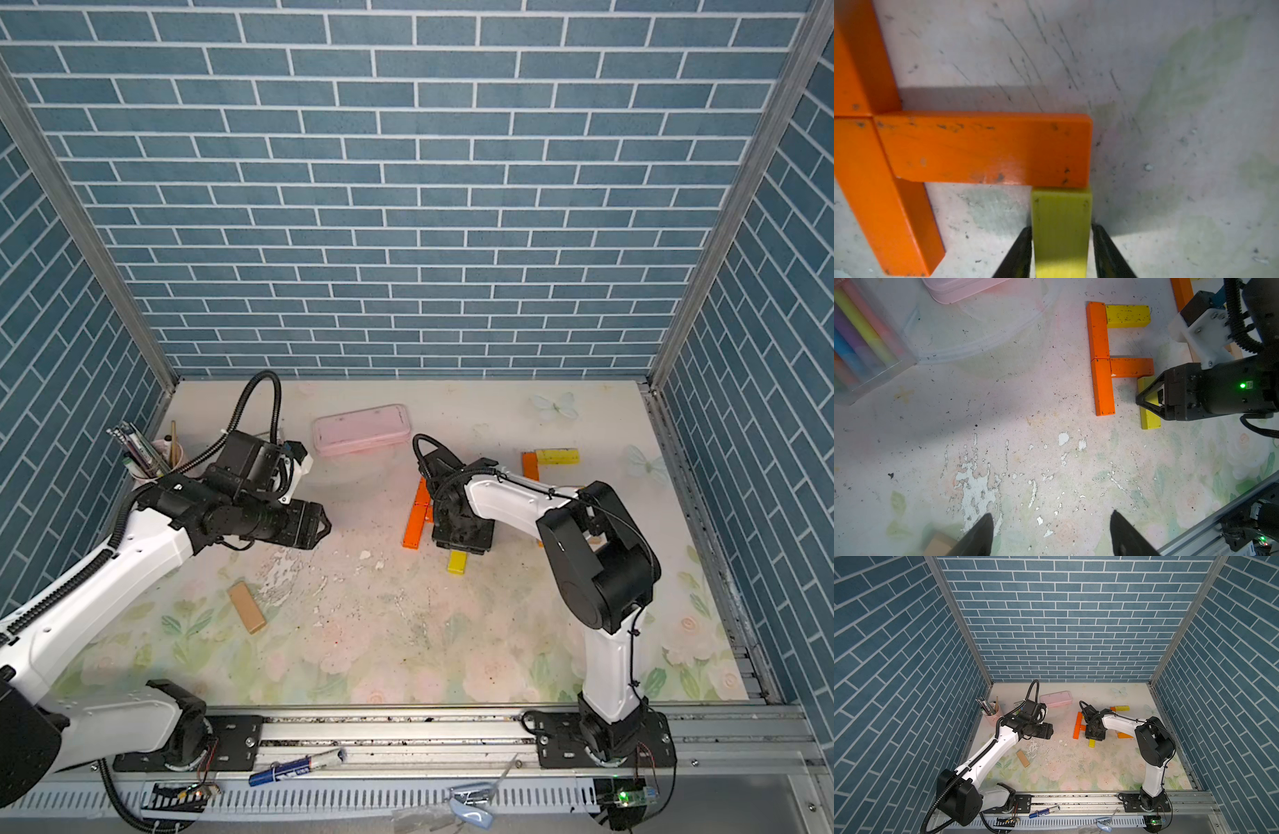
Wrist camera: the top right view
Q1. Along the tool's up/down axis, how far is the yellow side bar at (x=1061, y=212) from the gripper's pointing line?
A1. Up: 2.9 cm

